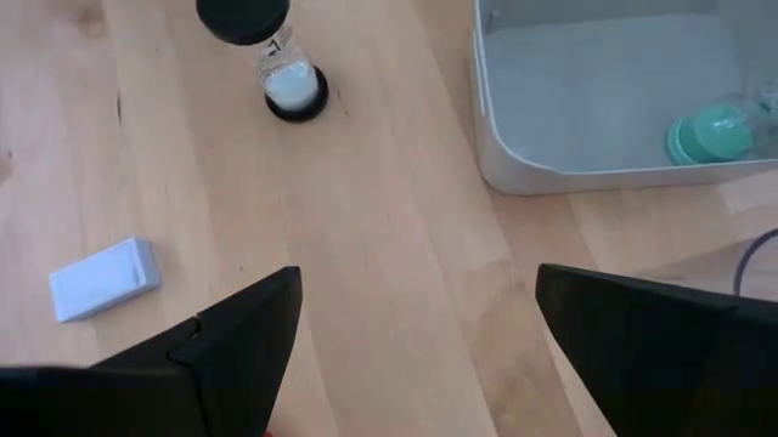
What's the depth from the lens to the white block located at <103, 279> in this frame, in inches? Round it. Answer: 10 inches
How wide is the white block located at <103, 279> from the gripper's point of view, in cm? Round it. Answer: 4 centimetres
